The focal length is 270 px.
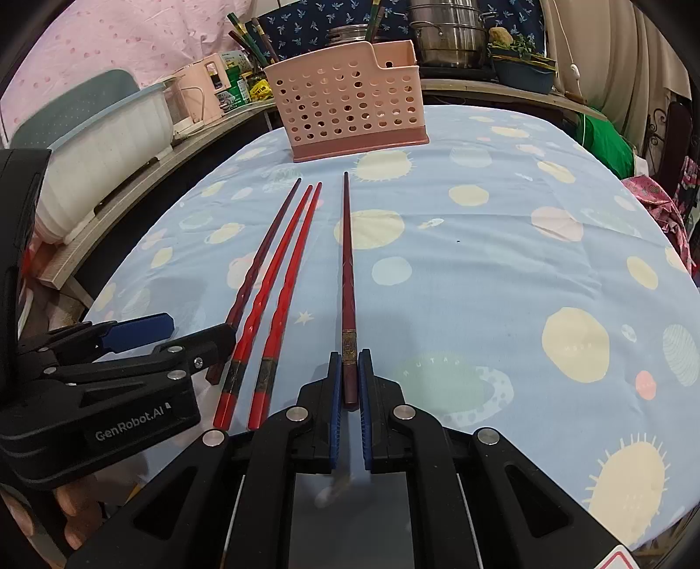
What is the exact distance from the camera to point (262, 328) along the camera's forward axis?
0.512ft

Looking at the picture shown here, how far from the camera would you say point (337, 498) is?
8.8 centimetres

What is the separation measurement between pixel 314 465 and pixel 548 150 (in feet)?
1.339

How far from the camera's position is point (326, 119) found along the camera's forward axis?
286 millimetres

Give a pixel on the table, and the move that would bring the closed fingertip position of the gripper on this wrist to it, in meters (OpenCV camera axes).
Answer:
(502, 210), offset (0.118, -0.102, 0.054)

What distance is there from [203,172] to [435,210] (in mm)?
716

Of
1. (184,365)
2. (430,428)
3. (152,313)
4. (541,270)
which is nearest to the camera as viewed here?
(430,428)

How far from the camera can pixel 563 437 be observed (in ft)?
0.261

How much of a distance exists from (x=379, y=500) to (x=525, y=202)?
230mm

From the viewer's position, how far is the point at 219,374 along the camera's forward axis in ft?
0.453

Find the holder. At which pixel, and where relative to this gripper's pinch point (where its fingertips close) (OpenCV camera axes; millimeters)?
[350, 110], offset (-2, -259, 144)

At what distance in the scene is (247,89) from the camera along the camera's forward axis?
775 mm

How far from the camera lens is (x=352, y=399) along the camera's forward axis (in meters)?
0.111

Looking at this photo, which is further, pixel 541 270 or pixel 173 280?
pixel 173 280

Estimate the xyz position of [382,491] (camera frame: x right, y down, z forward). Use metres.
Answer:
(0.012, 0.079, 0.088)

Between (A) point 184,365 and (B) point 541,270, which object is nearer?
(A) point 184,365

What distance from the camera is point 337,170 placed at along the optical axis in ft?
0.928

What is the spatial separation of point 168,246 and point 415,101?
1.126ft

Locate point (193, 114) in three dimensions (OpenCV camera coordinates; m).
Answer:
(-0.505, -0.571, 0.612)
